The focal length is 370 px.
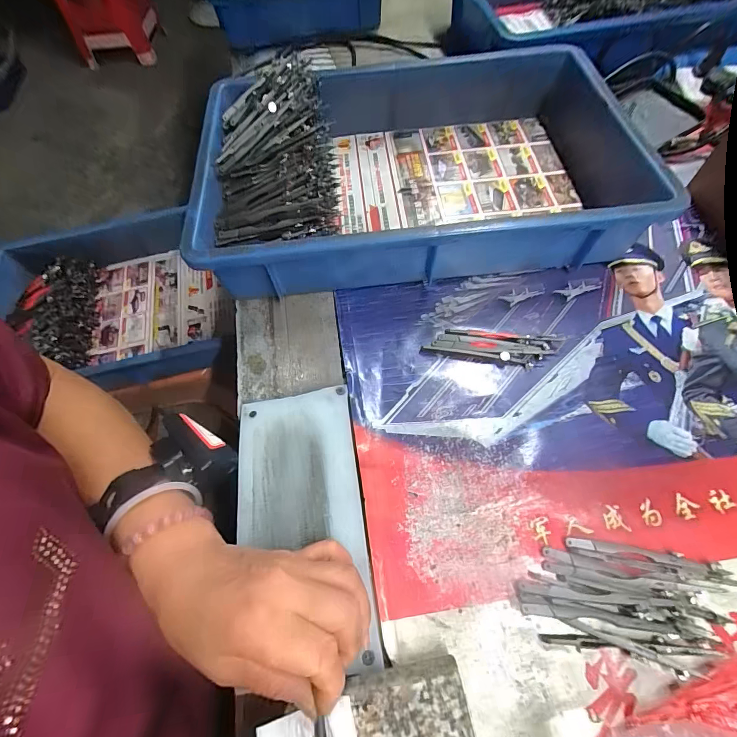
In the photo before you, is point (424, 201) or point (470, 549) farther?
point (424, 201)

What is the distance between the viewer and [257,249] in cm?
31.5

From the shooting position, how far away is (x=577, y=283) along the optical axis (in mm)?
373

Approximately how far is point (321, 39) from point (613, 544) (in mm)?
811

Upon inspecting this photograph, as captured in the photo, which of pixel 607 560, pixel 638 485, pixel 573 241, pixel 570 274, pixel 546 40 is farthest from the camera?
pixel 546 40

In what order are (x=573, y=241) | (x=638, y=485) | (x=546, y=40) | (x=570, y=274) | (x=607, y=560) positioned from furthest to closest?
(x=546, y=40), (x=570, y=274), (x=573, y=241), (x=638, y=485), (x=607, y=560)

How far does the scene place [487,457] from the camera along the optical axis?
30.1 centimetres

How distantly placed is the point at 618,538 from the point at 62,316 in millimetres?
740

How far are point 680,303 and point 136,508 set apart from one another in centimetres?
49.2

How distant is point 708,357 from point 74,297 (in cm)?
82.2

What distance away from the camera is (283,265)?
0.330m

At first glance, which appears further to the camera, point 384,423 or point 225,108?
point 225,108

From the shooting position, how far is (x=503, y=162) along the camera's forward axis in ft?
1.503

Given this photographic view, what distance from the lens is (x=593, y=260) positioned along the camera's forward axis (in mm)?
368

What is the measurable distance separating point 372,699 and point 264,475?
159 millimetres

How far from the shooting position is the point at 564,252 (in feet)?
1.160

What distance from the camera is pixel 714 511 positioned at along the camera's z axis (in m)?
0.275

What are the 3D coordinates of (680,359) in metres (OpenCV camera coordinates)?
(0.276, -0.008, 0.331)

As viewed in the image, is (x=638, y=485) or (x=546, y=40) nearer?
(x=638, y=485)

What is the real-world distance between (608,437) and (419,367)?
16.4 cm

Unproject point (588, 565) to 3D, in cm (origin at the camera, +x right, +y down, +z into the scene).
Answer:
(15.3, 13.6, 25.9)

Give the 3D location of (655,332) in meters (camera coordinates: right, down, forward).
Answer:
(0.266, -0.033, 0.347)

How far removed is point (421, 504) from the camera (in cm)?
28.6
